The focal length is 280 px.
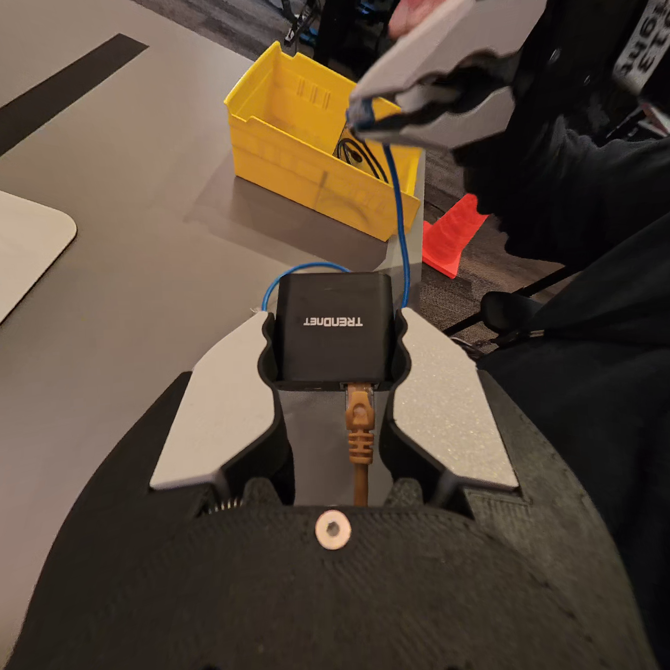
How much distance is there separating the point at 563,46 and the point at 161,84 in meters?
0.58

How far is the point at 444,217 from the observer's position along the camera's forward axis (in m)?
1.45

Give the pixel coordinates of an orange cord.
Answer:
[359,435]

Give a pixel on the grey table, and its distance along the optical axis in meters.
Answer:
(127,224), 0.350 meters

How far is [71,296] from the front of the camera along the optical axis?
296 millimetres

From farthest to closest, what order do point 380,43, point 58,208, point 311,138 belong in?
point 380,43 > point 311,138 > point 58,208

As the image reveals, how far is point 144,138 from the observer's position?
0.41m

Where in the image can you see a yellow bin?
(290, 145)

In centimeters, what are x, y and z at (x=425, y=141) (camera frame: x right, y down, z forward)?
(5.4, -11.5, 16.7)

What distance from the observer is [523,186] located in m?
0.32

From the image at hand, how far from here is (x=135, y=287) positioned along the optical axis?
322 millimetres

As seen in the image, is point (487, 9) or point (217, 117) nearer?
point (487, 9)

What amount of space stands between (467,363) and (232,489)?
77 mm

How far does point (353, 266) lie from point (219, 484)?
0.41 meters

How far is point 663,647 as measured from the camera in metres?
0.19

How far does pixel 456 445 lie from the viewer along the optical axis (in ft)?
0.22

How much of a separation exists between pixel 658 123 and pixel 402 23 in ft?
8.53

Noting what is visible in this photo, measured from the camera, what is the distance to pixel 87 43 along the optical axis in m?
0.45

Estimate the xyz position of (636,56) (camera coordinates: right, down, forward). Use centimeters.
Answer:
(16.7, -15.5, 15.6)

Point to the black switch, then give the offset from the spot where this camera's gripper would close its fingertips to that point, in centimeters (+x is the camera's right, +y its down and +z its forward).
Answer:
(333,326), offset (-0.1, 0.7, -2.4)

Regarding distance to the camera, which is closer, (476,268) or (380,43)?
(476,268)
